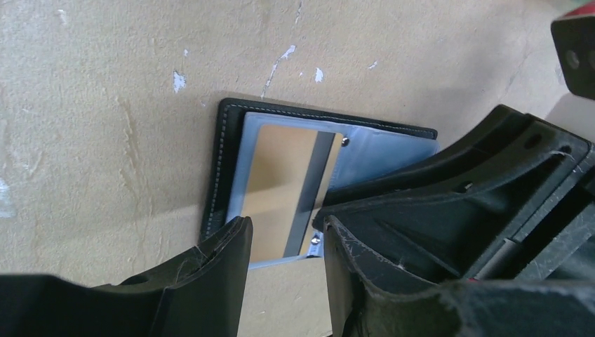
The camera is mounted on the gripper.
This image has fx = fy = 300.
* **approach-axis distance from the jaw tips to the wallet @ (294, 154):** 1.5 inches
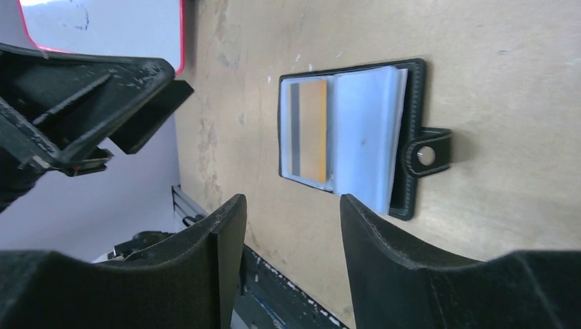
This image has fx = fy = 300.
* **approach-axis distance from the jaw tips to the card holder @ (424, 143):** 0.9 inches
